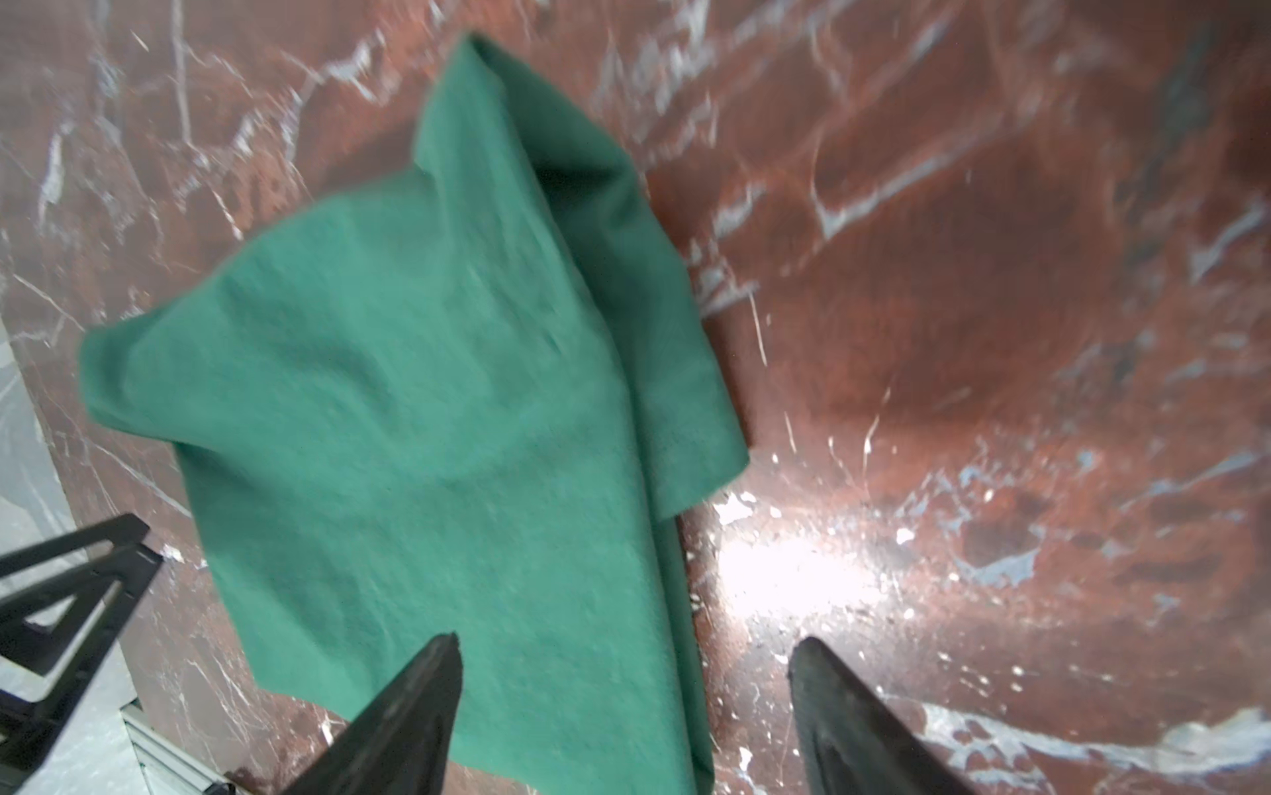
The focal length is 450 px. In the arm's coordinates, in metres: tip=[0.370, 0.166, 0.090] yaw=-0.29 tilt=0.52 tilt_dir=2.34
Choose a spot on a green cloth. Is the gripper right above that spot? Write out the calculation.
Green cloth: pixel (434, 395)
Spot straight below the gripper: (709, 505)
Gap right in the picture ~ -0.090 m
Gap up in the picture ~ 0.036 m
Picture right, in the arm's axes = (cos(yaw), sin(yaw)) = (cos(-0.29), sin(-0.29)) = (0.958, -0.286)
Picture up, in the arm's axes = (-sin(yaw), cos(yaw)) = (0.286, 0.958)
Move = gap right * picture right + gap up * picture up = -0.090 * (0.958, -0.286) + 0.036 * (0.286, 0.958) = (-0.076, 0.060) m
Goal = tip + move = (0.370, 0.166) + (-0.076, 0.060) = (0.294, 0.226) m
Length of the move = sqrt((-0.076)**2 + 0.060**2) = 0.097 m
Lined up (within 0.02 m)? 0.097 >= 0.02, so no
